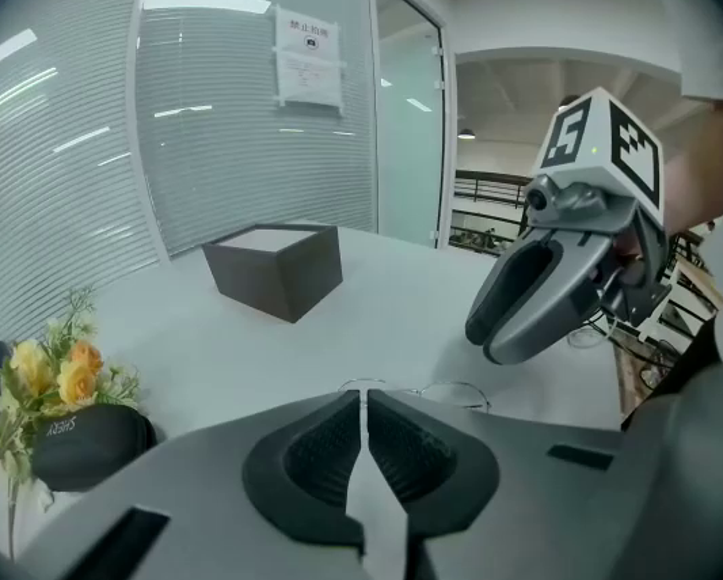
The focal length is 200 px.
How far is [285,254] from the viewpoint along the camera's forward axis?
8.88 inches

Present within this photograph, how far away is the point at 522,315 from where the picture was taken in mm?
102

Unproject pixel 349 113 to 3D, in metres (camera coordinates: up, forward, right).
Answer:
(0.901, 0.857, -0.063)

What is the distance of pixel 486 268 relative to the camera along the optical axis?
0.376 metres

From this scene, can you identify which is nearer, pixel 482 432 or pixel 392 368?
pixel 482 432

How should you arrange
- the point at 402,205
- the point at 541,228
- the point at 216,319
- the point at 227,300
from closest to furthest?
the point at 541,228 < the point at 216,319 < the point at 227,300 < the point at 402,205

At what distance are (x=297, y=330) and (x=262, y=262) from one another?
0.309 ft

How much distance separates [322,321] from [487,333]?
194 mm

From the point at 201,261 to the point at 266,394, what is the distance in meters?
0.528

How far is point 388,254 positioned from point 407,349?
0.276m

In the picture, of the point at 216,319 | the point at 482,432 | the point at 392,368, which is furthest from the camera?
the point at 216,319

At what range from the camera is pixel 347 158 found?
0.965m

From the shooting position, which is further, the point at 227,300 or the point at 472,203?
the point at 472,203

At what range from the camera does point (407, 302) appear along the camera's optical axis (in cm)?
29.3

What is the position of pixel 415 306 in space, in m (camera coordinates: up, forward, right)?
(-0.023, 0.284, 0.077)

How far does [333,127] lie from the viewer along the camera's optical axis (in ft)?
2.731

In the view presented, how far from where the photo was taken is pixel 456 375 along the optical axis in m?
0.182

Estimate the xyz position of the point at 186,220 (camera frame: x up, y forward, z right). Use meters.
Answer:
(0.244, 0.570, -0.611)

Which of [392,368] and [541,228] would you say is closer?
[541,228]

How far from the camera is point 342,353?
8.52 inches

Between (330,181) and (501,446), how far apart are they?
1.095m

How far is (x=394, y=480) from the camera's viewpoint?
7.5 centimetres

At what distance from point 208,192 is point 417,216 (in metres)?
1.531
